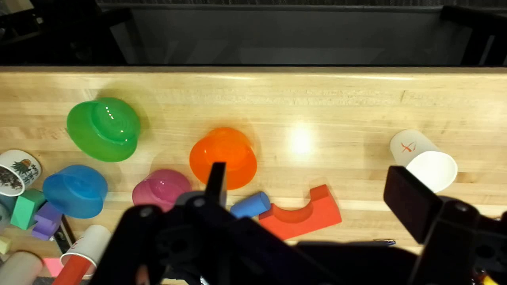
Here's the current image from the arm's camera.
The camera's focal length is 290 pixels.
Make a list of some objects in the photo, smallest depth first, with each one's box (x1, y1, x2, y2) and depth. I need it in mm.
1. white paper cup: [390, 129, 458, 193], 449 mm
2. green bowl: [67, 98, 141, 162], 532 mm
3. orange bowl: [189, 128, 257, 190], 533 mm
4. red arch block: [259, 185, 342, 240], 557 mm
5. white paper cup: [0, 150, 42, 196], 563 mm
6. pink bowl: [132, 169, 192, 212], 568 mm
7. green block: [11, 189, 46, 230], 601 mm
8. purple block: [32, 203, 62, 240], 609 mm
9. blue bowl: [43, 165, 108, 218], 611 mm
10. white paper cup: [60, 225, 111, 277], 638 mm

